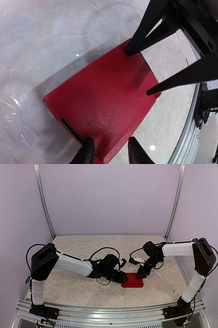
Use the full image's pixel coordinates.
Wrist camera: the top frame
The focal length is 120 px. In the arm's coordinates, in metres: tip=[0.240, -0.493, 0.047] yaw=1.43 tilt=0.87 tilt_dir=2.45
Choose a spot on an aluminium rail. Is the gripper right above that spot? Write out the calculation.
Aluminium rail: pixel (191, 137)
Spot straight below the gripper: (104, 139)
Gap right in the image ≈ 0.277 m
Gap up in the image ≈ -0.061 m
Image right, in the arm's axes = (cos(yaw), sin(yaw)) = (cos(1.43), sin(1.43)) = (0.140, 0.990)
Image up, in the arm's axes = (-sin(yaw), cos(yaw)) = (-0.990, 0.140)
Move = gap right * image right + gap up * image up = 0.277 * (0.140, 0.990) + (-0.061) * (-0.990, 0.140) = (0.099, 0.266) m
Goal = tip + move = (0.240, -0.493) + (0.099, 0.266) = (0.339, -0.227) m
Length of the move = sqrt(0.099^2 + 0.266^2) = 0.284 m
Lined up (within 0.02 m)? 0.284 >= 0.02, so no
